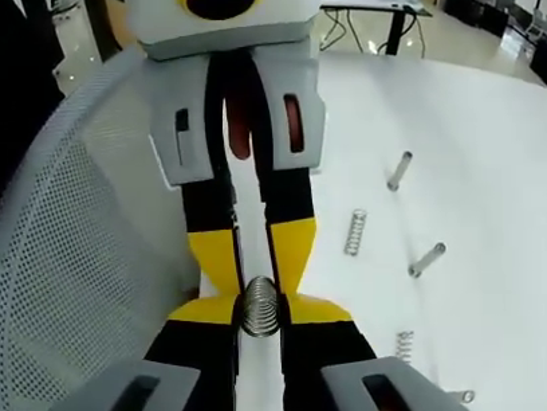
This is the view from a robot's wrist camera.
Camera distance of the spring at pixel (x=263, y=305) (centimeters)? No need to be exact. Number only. 12
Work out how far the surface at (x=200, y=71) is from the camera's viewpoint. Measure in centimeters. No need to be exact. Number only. 11
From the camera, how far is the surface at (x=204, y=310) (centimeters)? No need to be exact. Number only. 10
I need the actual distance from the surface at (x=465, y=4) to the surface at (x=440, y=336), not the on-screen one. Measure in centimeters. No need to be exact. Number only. 523
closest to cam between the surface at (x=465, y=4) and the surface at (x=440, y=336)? surface at (x=440, y=336)
